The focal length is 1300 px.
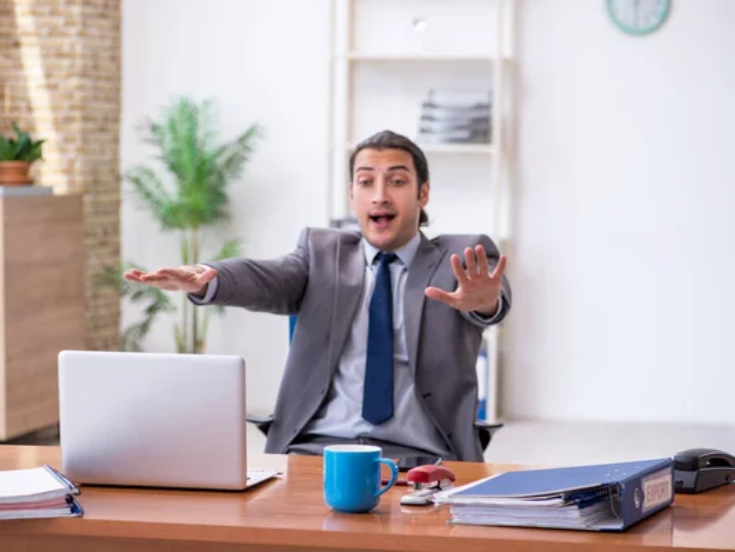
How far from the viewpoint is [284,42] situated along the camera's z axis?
6889 mm

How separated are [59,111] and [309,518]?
16.1 feet

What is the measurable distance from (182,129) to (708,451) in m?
4.66

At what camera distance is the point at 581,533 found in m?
1.96

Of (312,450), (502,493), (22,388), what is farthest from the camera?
(22,388)

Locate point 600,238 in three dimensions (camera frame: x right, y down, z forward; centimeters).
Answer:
(119, -19, 667)

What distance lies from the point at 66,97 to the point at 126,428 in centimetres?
462

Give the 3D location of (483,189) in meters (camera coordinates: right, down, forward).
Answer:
(0.60, -0.45, 6.77)

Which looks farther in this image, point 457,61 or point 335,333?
point 457,61

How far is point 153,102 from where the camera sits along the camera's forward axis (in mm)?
7007

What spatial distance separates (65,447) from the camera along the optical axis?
2.33m

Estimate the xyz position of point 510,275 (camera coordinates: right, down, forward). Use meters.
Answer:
(0.75, 0.00, 6.77)

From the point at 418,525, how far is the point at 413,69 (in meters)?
4.95

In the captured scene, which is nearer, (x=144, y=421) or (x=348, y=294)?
(x=144, y=421)

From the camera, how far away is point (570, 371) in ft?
22.1

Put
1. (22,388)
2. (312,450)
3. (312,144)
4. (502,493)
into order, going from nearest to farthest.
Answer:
(502,493) → (312,450) → (22,388) → (312,144)

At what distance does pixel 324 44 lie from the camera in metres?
6.86

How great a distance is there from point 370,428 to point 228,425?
91 centimetres

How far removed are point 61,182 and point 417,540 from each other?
16.4 ft

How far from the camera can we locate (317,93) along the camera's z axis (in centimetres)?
688

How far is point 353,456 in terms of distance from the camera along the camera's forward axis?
6.92ft

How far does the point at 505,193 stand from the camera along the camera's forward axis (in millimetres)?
6718

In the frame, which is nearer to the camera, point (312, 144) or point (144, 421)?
point (144, 421)
